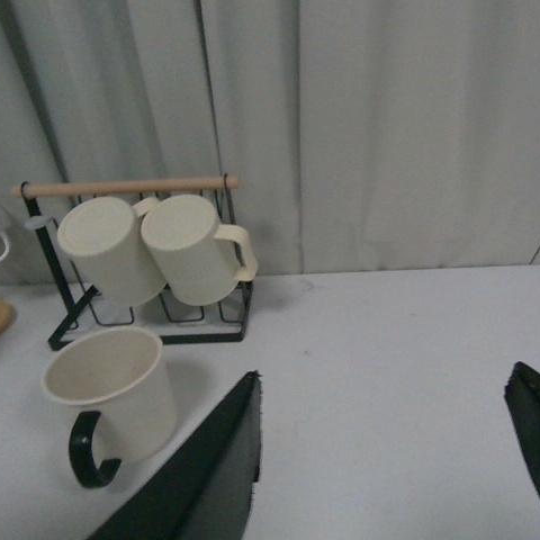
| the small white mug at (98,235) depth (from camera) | 422 millimeters |
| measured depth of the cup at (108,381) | 403 millimeters |
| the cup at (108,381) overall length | 115 millimeters |
